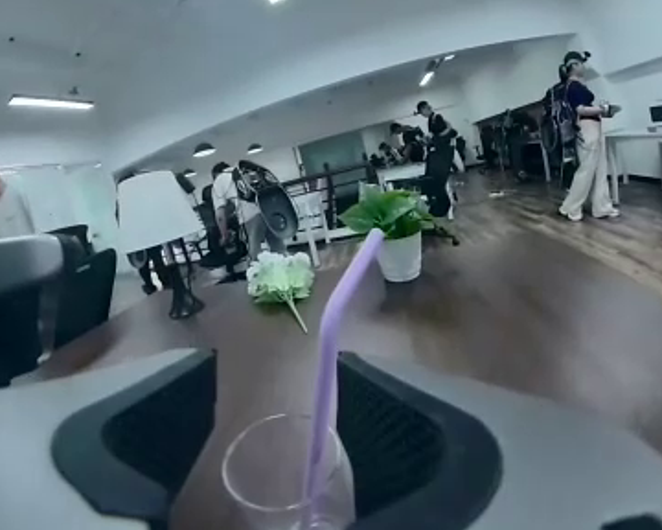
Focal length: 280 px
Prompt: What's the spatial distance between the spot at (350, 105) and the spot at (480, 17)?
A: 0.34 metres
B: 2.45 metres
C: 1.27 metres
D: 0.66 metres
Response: B

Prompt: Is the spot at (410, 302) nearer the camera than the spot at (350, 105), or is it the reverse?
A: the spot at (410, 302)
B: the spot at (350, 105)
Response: A

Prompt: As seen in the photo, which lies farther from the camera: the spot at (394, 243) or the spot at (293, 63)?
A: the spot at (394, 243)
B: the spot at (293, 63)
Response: B

